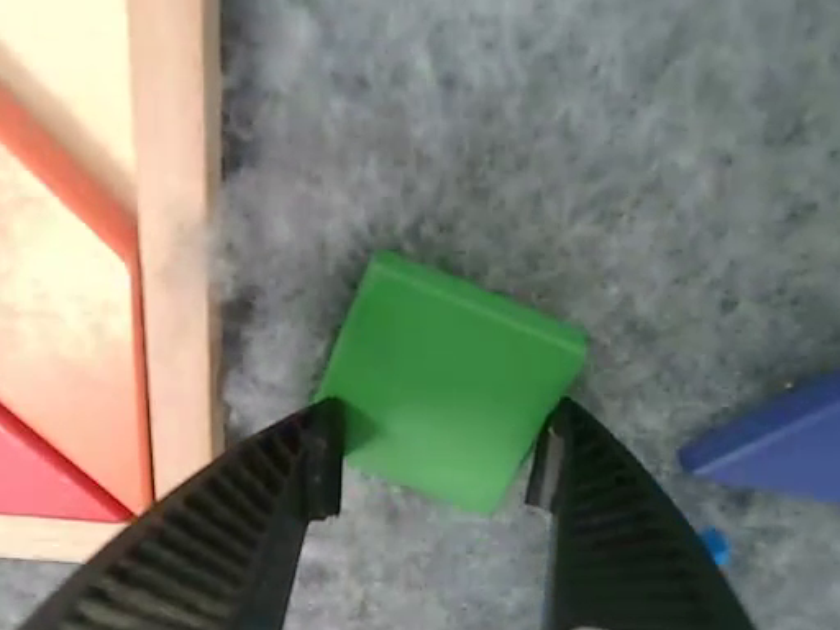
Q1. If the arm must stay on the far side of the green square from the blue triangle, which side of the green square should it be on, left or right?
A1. left

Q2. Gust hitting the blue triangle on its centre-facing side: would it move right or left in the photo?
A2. right

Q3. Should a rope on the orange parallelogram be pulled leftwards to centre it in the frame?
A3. no

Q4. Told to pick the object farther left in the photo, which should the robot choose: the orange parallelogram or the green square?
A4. the orange parallelogram

